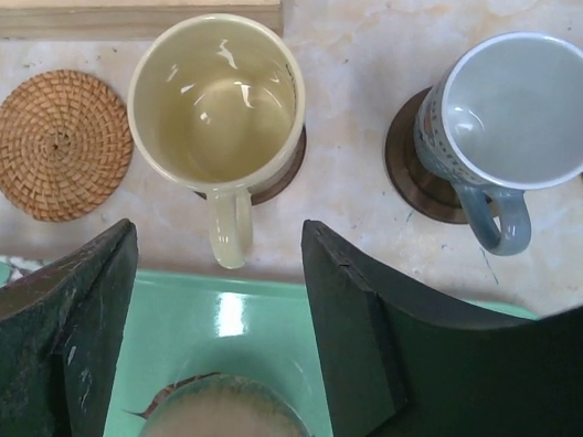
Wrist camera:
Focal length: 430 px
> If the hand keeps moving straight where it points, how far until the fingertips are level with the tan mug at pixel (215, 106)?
13.6 centimetres
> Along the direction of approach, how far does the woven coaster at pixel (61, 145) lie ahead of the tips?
13.2 centimetres
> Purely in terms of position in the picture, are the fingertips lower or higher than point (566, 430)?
higher
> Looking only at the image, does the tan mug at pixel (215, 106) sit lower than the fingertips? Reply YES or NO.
NO
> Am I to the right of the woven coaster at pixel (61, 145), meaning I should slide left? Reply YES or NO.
YES
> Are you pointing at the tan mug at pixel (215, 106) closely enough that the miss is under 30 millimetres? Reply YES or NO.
NO
